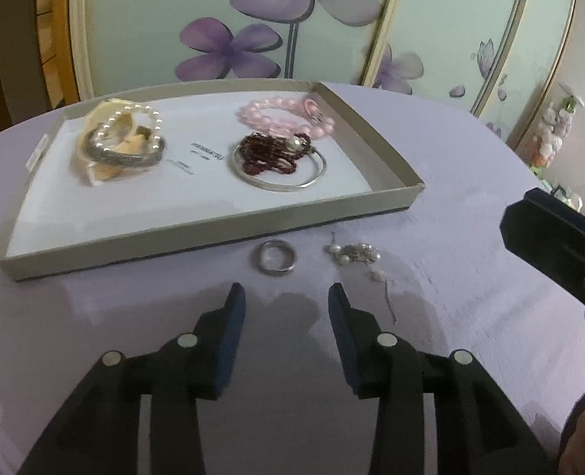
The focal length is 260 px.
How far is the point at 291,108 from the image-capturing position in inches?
10.10

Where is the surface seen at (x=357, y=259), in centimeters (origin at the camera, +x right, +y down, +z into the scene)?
(3.9, 1.3, 15.6)

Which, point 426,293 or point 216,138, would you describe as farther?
point 216,138

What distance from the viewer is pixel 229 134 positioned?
0.699 ft

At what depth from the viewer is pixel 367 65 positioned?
664 millimetres

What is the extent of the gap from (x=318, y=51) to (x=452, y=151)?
52.0 centimetres

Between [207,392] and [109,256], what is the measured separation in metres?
0.09

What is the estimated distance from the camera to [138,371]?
0.215 feet

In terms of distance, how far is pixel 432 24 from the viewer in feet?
1.92

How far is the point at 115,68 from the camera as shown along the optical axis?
0.43 meters

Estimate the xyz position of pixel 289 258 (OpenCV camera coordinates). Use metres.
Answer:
(-0.001, 0.012, 0.149)

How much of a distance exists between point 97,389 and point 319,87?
0.32 meters

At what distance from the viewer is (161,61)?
474mm

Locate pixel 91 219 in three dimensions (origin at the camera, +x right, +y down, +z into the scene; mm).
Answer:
(-132, -10, 135)

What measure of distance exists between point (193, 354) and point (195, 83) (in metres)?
0.26

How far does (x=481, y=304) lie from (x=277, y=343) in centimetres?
14.9

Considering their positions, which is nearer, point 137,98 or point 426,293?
point 426,293

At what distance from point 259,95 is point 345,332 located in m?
0.26

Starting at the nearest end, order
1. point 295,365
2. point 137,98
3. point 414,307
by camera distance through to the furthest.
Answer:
point 295,365 → point 414,307 → point 137,98

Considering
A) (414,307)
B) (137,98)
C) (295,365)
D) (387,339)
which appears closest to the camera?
(387,339)

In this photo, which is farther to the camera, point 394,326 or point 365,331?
point 394,326

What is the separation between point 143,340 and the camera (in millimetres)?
104

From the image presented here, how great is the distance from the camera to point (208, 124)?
218 mm
